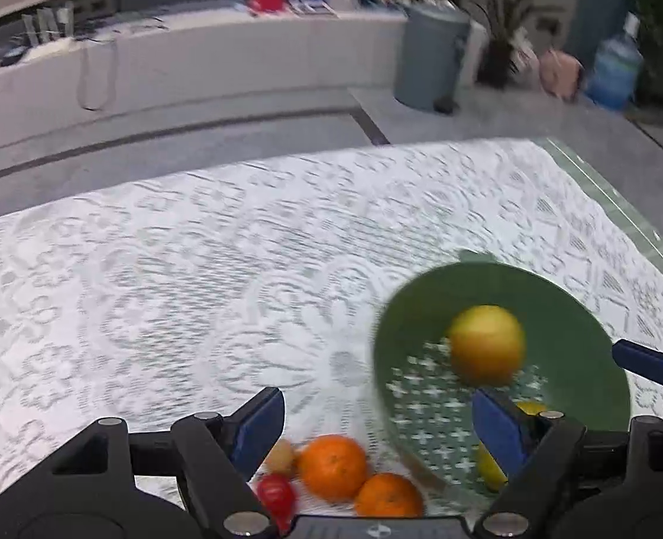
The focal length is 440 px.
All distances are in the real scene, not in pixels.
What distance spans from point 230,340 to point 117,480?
30.7 cm

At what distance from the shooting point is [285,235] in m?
0.461

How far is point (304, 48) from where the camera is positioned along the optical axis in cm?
152.7

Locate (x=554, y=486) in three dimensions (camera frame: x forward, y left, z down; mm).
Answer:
(64, -39, 38)

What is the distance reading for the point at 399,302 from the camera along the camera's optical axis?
1.021ft

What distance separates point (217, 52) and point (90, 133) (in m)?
0.545

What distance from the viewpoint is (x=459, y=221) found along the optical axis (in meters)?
0.499

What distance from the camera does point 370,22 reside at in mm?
1512

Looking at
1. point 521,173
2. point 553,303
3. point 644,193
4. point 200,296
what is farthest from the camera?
point 644,193

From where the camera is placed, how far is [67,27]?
4.248 ft

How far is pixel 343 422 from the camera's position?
32.0 centimetres

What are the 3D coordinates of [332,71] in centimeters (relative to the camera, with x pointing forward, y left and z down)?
(162.9, 1.2, -78.2)

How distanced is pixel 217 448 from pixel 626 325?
0.468 metres

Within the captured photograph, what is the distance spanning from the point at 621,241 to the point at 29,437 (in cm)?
70.5

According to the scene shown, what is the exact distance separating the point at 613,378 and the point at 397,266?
0.234 m

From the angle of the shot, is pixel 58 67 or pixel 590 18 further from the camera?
pixel 590 18

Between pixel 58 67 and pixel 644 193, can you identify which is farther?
pixel 644 193

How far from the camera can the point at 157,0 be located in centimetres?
145.4

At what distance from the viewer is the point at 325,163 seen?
1.851 ft

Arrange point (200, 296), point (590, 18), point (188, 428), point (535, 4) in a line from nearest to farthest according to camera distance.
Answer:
point (188, 428) → point (200, 296) → point (535, 4) → point (590, 18)

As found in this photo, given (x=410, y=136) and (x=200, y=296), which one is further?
(x=410, y=136)

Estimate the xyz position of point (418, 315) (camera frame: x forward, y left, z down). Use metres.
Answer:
(0.333, -0.066, 0.035)

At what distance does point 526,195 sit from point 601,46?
2.308 m
